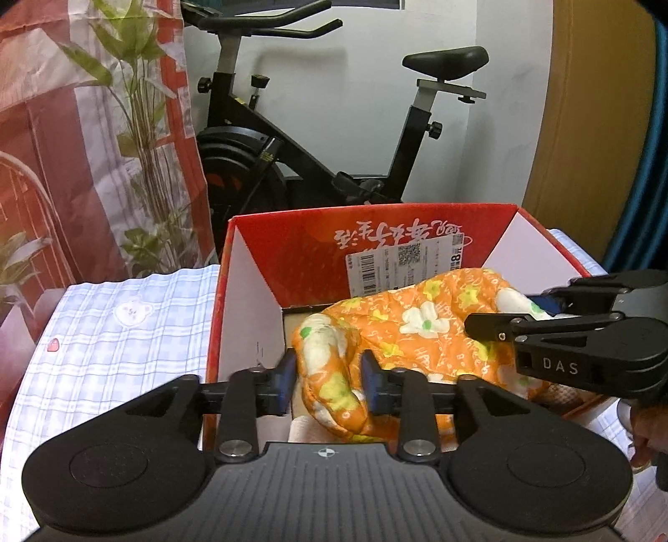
straight-line distance the red box located at <259, 309> to the orange cloth located at <422, 334>: 13.1 centimeters
the orange cloth located at <422, 334> distance from viewpoint: 20.6 centimeters
the point at <399, 37> depth: 81.0 centimeters
farther item, the point at <330, 327> vs the red box located at <259, 309>: the red box located at <259, 309>
viewer distance to the point at <482, 71>: 78.0 centimeters
the point at <565, 277> depth value: 22.4 centimeters
